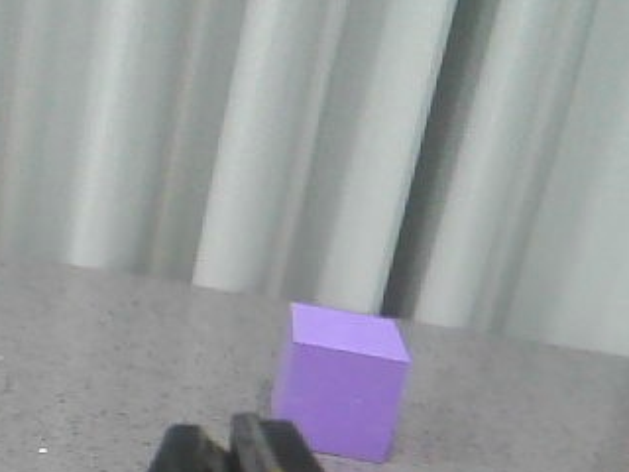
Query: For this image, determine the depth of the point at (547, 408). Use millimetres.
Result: Somewhere near 629 millimetres.
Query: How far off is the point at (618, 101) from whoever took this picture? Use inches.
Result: The point at (618, 101) sits about 29.2 inches away.
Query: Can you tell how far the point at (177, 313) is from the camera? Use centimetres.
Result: Its depth is about 64.8 centimetres.
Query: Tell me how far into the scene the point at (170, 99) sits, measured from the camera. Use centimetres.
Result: About 70.9 centimetres.
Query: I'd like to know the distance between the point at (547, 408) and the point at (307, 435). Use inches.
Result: It's about 7.8 inches.
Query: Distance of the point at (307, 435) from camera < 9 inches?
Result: Nope.
